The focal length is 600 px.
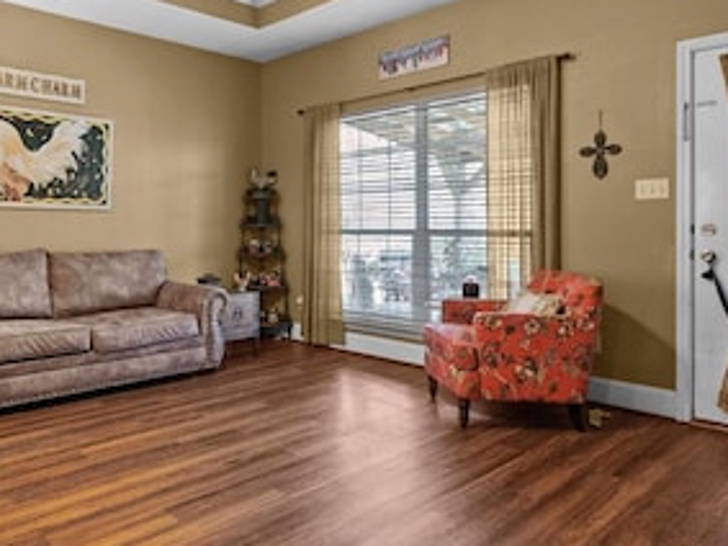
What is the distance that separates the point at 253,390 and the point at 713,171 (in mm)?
2906

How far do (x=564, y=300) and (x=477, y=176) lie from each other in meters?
1.25

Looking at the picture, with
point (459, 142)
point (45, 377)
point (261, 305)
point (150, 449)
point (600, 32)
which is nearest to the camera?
point (150, 449)

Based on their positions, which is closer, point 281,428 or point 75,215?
point 281,428

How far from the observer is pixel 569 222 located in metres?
4.26

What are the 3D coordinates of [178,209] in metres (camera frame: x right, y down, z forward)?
(-1.70, -0.57, 5.15)

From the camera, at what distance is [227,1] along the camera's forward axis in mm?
4599

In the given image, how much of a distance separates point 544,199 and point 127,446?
297cm

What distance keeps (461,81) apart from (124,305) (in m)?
3.04

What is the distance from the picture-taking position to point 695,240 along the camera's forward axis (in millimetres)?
3851

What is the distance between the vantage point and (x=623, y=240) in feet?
13.4

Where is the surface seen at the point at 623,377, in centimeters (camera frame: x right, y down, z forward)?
(143, 58, 412)

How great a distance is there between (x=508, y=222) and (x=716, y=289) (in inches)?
45.5

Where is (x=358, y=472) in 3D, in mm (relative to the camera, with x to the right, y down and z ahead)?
(-73, 859, 2803)

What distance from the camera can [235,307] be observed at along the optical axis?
16.9 ft

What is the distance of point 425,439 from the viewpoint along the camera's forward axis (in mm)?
3292

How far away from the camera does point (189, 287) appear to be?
4.46 m

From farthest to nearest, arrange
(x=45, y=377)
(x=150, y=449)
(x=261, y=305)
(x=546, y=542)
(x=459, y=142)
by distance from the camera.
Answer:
(x=261, y=305) > (x=459, y=142) > (x=45, y=377) > (x=150, y=449) > (x=546, y=542)

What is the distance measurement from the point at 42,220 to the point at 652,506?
157 inches

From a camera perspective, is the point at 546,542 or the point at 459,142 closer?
the point at 546,542

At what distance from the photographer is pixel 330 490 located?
8.53ft

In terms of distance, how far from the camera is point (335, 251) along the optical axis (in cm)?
542

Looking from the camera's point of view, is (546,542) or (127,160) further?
(127,160)
